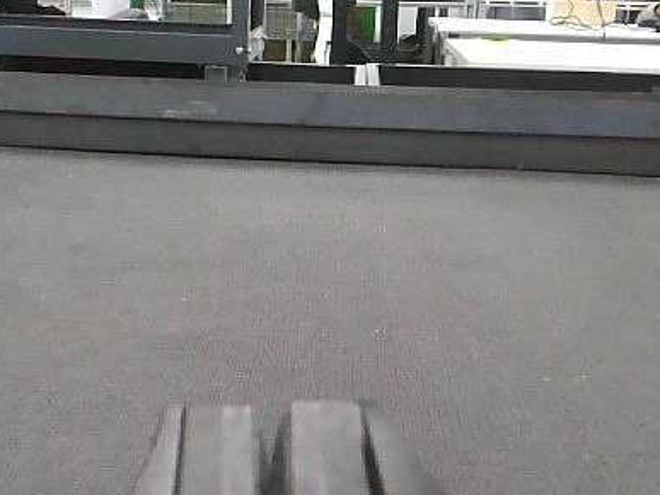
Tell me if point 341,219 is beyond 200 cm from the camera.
no

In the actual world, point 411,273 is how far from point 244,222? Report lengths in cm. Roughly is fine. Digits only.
17

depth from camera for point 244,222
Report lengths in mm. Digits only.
728

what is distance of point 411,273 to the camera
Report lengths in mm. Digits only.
633

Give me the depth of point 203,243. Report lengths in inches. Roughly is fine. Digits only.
26

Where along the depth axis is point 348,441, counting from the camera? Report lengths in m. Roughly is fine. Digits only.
0.10

